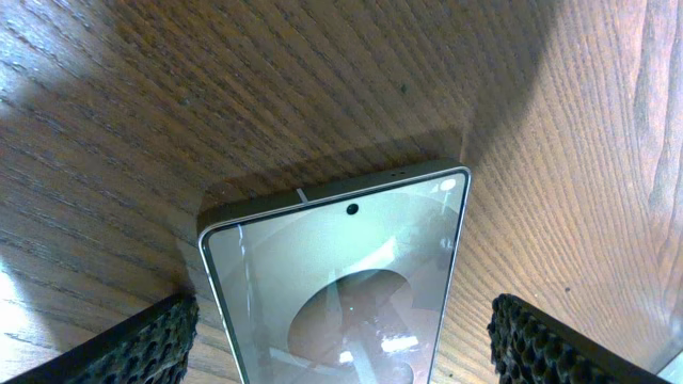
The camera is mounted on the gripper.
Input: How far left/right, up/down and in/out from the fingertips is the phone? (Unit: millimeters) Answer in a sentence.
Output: The fingertips will meet the phone after a gripper-frame move of 4 millimeters to the left, 12 millimeters up and 10 millimeters forward.
